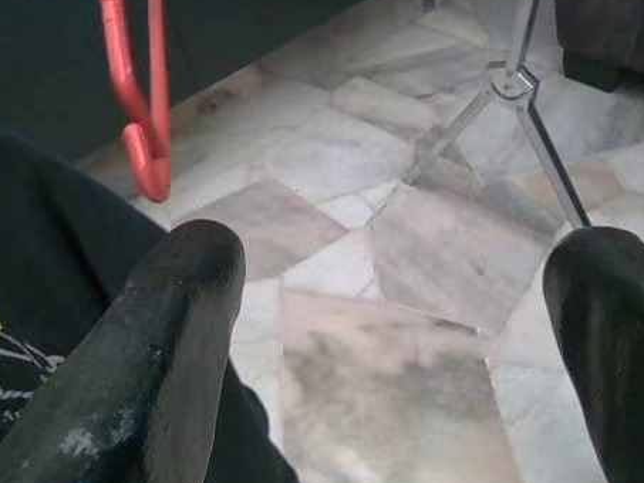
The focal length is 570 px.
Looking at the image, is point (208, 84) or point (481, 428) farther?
point (208, 84)

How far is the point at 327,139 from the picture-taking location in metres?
1.17

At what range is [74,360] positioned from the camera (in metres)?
0.06

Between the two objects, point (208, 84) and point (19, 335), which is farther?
point (208, 84)

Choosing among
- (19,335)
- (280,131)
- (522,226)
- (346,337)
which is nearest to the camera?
(19,335)

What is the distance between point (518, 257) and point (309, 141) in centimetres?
49.0

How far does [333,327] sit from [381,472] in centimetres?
22.9

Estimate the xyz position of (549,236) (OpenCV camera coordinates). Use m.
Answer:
(0.381, -0.007, 0.931)

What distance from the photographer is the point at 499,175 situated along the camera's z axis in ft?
3.40

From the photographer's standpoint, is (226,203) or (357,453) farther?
(226,203)

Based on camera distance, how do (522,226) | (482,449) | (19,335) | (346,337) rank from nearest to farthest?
(19,335) < (482,449) < (346,337) < (522,226)

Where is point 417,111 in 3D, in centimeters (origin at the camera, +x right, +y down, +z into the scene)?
(20.3, -27.3, 119.2)

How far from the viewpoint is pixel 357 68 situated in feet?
4.35

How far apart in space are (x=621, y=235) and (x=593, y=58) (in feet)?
3.94

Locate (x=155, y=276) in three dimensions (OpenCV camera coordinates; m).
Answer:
(-0.022, 0.005, 0.078)

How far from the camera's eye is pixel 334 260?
0.96 m

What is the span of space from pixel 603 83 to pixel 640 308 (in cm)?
124.6

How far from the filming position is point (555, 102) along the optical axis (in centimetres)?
115.5

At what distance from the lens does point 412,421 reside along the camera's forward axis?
76.3cm

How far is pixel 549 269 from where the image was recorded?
103 mm

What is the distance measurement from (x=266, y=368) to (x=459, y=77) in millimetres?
788

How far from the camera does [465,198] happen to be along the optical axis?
1011 millimetres

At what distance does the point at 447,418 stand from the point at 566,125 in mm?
663
